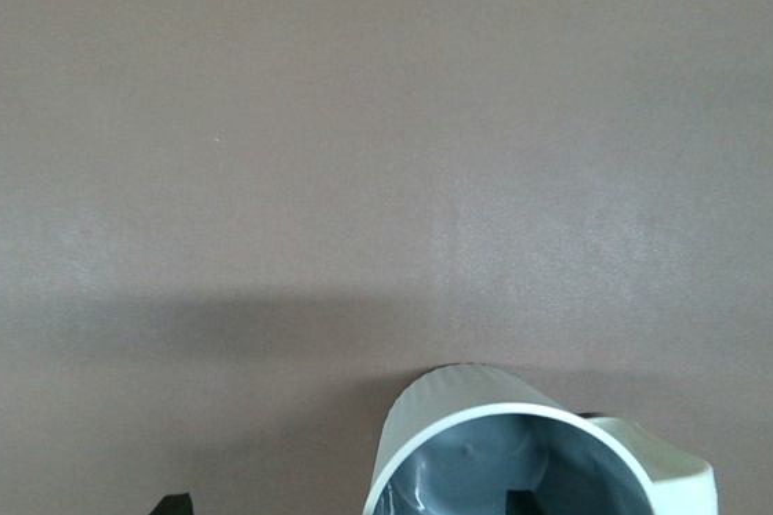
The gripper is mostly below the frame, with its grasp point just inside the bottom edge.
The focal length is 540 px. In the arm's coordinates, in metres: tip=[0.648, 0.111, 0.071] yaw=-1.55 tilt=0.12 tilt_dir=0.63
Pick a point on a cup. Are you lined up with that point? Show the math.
Cup: pixel (472, 436)
Where the gripper would land: (370, 441)
Error right in the image ≈ 0.044 m
Error up in the image ≈ 0.004 m
Image right, in the arm's axes = (cos(yaw), sin(yaw)) = (cos(-1.55), sin(-1.55)) = (0.021, -1.000)
Image up, in the arm's axes = (-sin(yaw), cos(yaw)) = (1.000, 0.021)
Move = error right × image right + error up × image up = 0.044 × (0.021, -1.000) + 0.004 × (1.000, 0.021) = (0.005, -0.044) m
Target = tip + move = (0.648, 0.111) + (0.005, -0.044) = (0.653, 0.067) m
Distance to move = √(0.005² + (-0.044)²) = 0.044 m
Lined up (within 0.02 m)? 0.044 ≥ 0.02, so no
